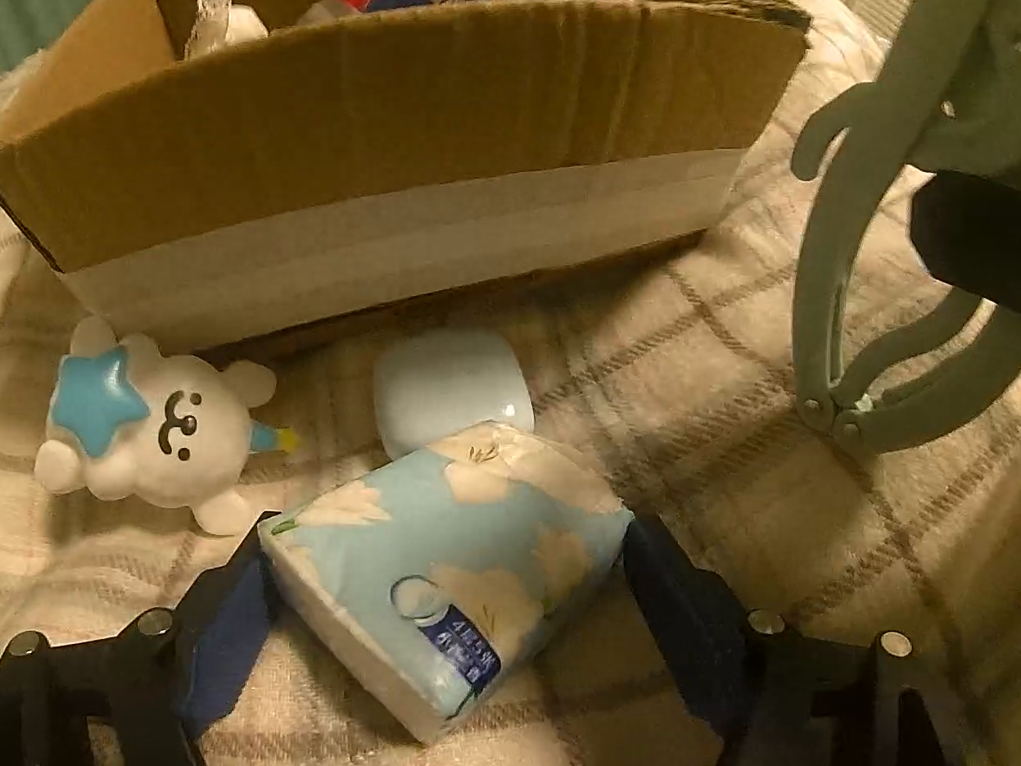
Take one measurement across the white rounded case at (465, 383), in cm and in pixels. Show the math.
True size ~ 4.8 cm
Opposite edges: (374, 403), (522, 372)
Size in pixels = sqrt((522 - 374)**2 + (403 - 372)**2) = 151 px
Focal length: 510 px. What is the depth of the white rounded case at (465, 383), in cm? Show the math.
Depth = focal length * true size / size in pixels = 510 * 4.8 / 151 = 16.2 cm
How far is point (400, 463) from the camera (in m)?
0.115
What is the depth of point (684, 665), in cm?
7.4
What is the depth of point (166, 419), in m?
0.114
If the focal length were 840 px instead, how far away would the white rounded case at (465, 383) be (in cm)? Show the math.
Depth = focal length * true size / size in pixels = 840 * 4.8 / 151 = 26.7 cm
